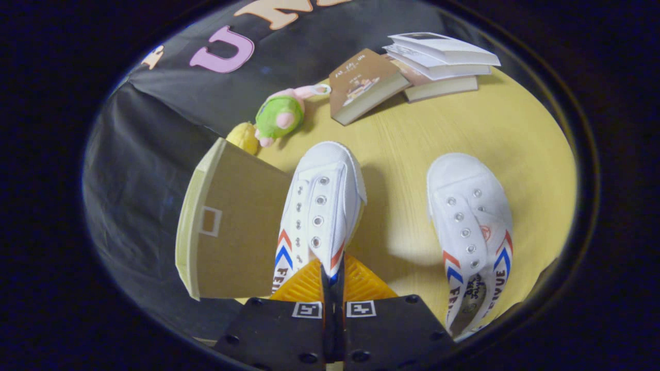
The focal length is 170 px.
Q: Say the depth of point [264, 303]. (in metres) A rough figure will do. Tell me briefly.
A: About 0.06m.
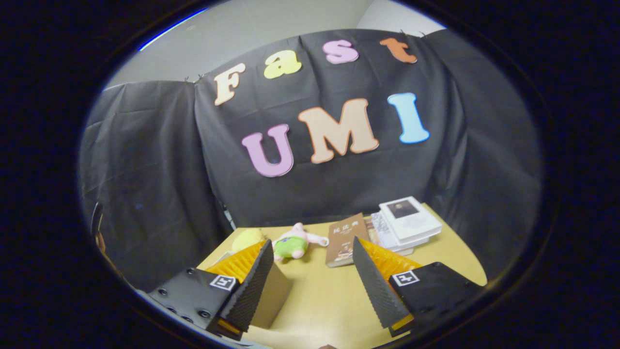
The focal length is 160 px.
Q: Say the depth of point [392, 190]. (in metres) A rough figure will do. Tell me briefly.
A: About 0.82m.
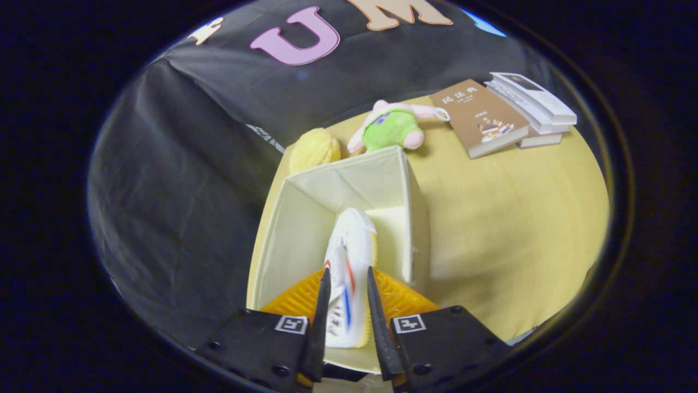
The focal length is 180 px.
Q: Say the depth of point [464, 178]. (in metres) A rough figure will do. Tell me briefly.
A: About 0.31m.
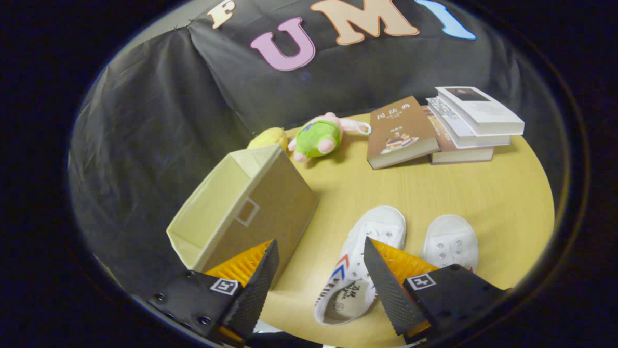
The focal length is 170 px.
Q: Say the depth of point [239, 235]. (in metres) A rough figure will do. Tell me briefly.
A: About 0.21m.
